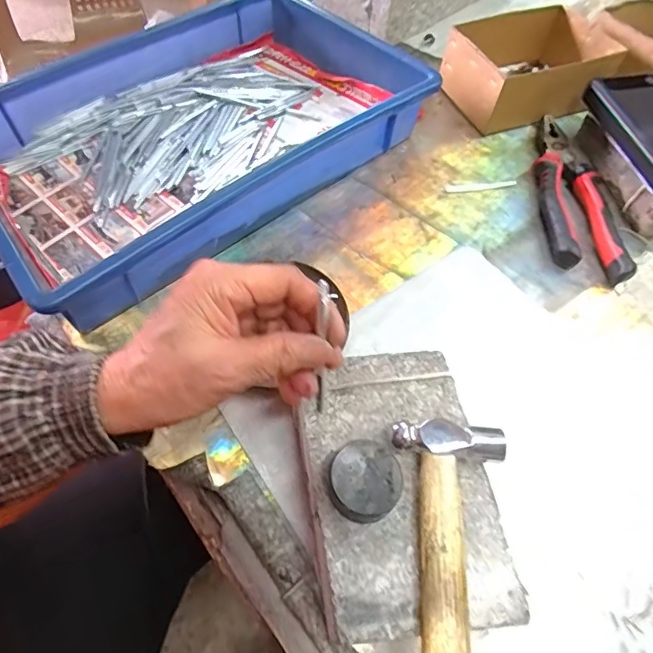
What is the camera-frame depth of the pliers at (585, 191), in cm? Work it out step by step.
Edges: (542, 117), (610, 287)
Real size across the view ≈ 17.7 cm
Size in the image = √((610 − 542)² + (287 − 117)²) = 183 px
Focal length ≈ 490 px
Depth = focal length × real size / size in the image = 490 × 17.7 / 183 = 47.4 cm
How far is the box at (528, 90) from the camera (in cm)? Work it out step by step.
Edges: (441, 86), (621, 46)
Real size across the view ≈ 20.7 cm
Size in the image = √((621 − 441)² + (86 − 46)²) = 184 px
Depth = focal length × real size / size in the image = 490 × 20.7 / 184 = 55.1 cm
